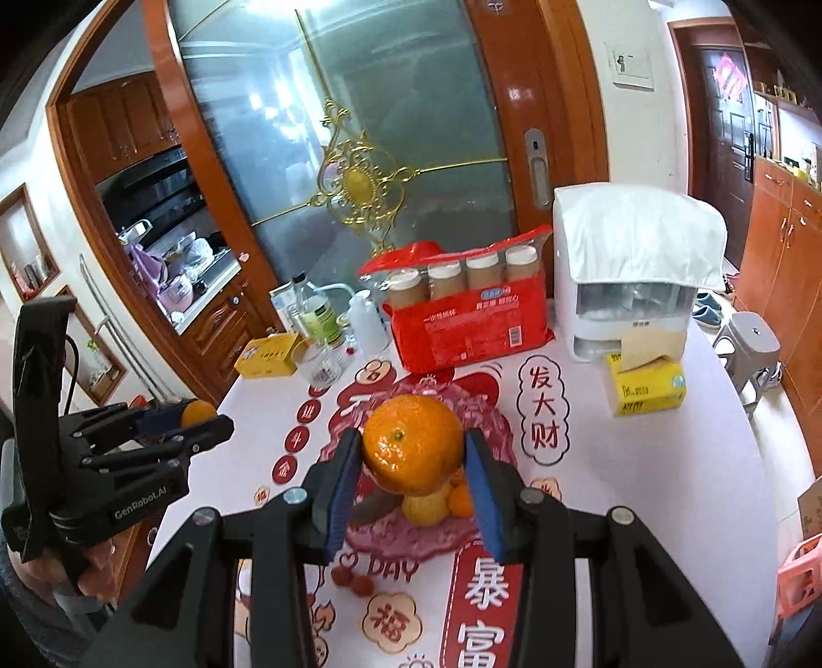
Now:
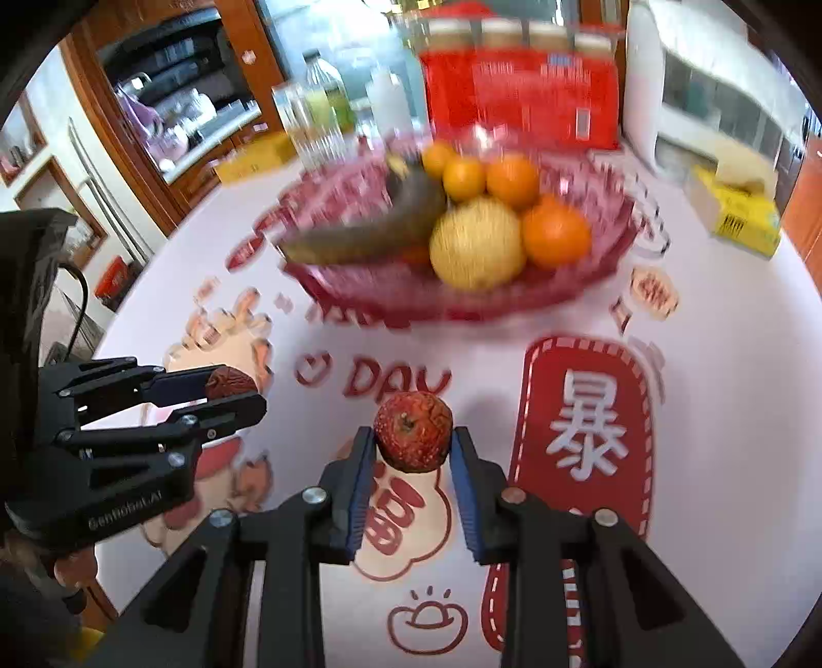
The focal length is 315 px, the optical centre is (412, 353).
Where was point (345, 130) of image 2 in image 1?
[335, 341]
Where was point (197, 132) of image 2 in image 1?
[199, 280]
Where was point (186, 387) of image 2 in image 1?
moved
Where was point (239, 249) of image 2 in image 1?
[279, 464]
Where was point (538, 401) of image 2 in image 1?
[461, 575]
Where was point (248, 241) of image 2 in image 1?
[285, 459]
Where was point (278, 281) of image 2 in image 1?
hidden
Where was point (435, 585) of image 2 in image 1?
[417, 653]
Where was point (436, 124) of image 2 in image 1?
[403, 358]
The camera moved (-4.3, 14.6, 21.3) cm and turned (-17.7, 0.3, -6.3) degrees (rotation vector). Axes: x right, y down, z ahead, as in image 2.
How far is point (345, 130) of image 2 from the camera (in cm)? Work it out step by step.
In image 1: (335, 341)
Lens distortion: too large to triangulate
Estimated depth ≈ 46.4 cm
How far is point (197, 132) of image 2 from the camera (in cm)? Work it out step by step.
In image 1: (199, 280)
Lens distortion: too large to triangulate
Estimated depth ≈ 93.7 cm
